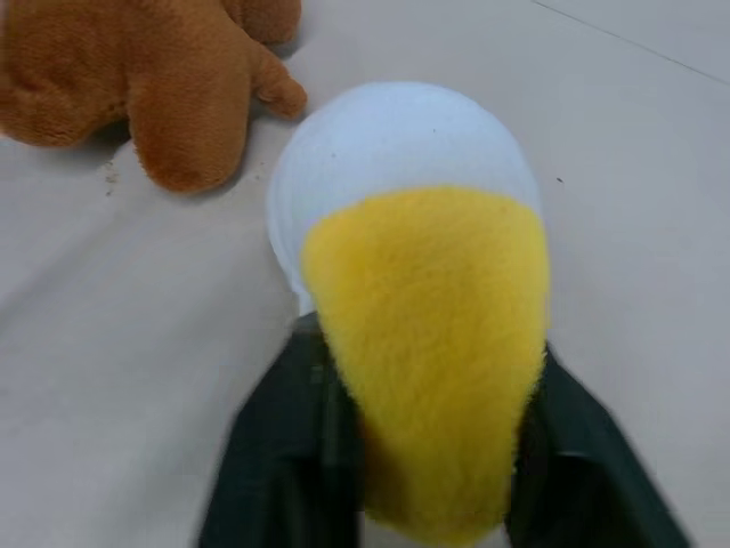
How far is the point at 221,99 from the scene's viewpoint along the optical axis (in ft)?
0.44

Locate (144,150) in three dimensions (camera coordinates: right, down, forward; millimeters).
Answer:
(-64, -37, 133)

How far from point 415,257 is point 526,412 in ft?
0.09

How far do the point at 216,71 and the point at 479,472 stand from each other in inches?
4.98

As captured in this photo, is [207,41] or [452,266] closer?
[452,266]

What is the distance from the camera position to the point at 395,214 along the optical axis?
2.69 inches

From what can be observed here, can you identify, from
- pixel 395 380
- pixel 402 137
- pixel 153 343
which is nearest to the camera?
pixel 395 380

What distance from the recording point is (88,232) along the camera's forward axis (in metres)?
0.13

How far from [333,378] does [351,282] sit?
0.01 meters

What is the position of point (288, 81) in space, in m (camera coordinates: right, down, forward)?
(-0.024, -0.066, 0.154)

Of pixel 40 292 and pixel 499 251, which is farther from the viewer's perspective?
pixel 40 292

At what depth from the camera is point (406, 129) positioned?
89mm

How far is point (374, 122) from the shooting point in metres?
0.09

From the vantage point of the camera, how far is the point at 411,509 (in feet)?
0.21

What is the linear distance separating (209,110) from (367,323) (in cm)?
10.1

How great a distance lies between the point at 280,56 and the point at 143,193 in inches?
2.96

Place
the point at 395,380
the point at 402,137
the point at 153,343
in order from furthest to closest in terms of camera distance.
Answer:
the point at 153,343
the point at 402,137
the point at 395,380

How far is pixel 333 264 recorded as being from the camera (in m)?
0.07

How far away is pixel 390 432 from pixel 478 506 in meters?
0.02

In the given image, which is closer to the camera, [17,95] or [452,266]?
[452,266]

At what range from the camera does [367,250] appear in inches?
2.64

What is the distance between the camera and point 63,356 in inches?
4.64

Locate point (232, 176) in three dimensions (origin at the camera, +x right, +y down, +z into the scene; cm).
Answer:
(-4.2, -3.3, 15.0)
